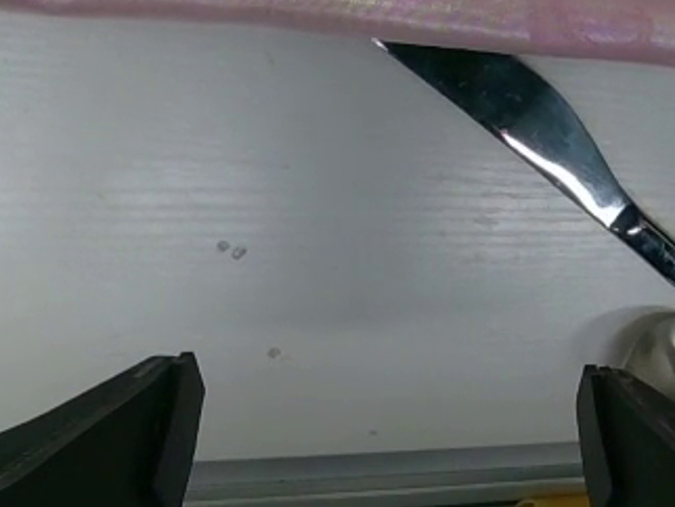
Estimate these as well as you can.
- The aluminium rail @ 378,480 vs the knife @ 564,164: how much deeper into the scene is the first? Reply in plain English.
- Taking the knife @ 564,164 as the reference, the aluminium rail @ 378,480 is farther away by 0.052 meters.
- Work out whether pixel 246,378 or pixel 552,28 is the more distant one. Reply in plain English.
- Comparing pixel 552,28 and pixel 246,378, the more distant object is pixel 246,378.
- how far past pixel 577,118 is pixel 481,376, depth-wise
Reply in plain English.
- Compared with pixel 577,118, pixel 481,376 is farther from the lens by 0.042 meters.
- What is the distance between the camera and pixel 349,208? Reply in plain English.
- Pixel 349,208 sits 0.255 meters from the camera.
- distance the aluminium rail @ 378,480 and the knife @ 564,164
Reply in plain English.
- The distance from the aluminium rail @ 378,480 to the knife @ 564,164 is 0.138 meters.
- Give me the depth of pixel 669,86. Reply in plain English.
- Along the camera's viewing axis, pixel 669,86 is 0.251 meters out.
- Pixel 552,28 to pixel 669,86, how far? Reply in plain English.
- The distance of pixel 552,28 from pixel 669,86 is about 0.052 meters.
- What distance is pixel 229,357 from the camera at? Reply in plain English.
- In this image, the depth of pixel 229,357 is roughly 0.274 meters.
